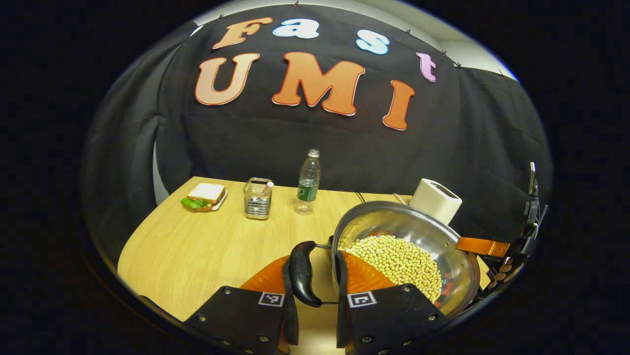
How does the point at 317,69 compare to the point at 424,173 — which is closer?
the point at 317,69

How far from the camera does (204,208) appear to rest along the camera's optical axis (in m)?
0.379

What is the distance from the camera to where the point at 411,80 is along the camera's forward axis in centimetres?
50.9

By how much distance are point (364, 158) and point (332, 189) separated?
233 millimetres

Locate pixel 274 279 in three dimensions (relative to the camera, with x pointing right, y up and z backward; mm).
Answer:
(-27, -76, -84)

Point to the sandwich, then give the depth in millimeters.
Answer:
[204, 195], 395 millimeters

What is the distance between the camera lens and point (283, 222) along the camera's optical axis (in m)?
0.442

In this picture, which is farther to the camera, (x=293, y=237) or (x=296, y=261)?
(x=293, y=237)

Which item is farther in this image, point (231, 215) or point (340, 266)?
point (231, 215)

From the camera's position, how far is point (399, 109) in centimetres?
59.7

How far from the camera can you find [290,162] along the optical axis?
699 mm

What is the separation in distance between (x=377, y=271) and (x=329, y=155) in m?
0.636

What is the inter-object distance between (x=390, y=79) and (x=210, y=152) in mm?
940

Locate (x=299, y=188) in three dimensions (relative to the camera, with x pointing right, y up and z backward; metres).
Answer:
(-0.047, -0.026, -0.479)

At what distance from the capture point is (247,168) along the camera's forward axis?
27.64 inches

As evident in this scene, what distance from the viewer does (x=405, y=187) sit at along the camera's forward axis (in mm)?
827

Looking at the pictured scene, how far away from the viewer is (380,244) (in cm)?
23.3

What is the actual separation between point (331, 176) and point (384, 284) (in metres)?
0.681
